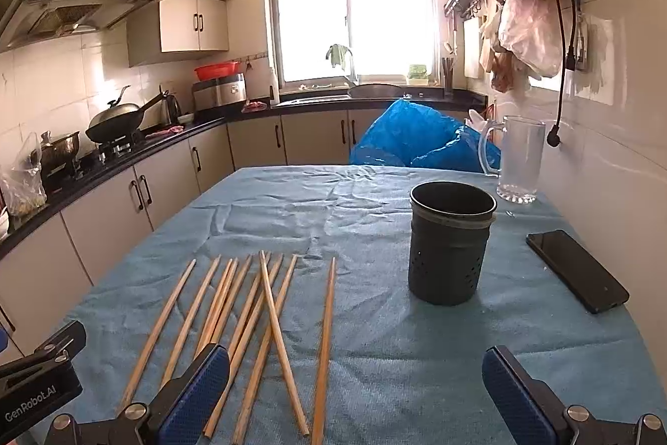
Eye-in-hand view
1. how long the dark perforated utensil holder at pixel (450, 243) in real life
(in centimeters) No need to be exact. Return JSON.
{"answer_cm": 13}
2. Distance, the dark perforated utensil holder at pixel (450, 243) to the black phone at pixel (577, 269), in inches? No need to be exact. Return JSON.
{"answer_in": 8}
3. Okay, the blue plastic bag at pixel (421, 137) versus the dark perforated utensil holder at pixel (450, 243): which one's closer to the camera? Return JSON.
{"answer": "dark perforated utensil holder"}
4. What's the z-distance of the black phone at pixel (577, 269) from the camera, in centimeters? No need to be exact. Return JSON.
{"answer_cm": 31}
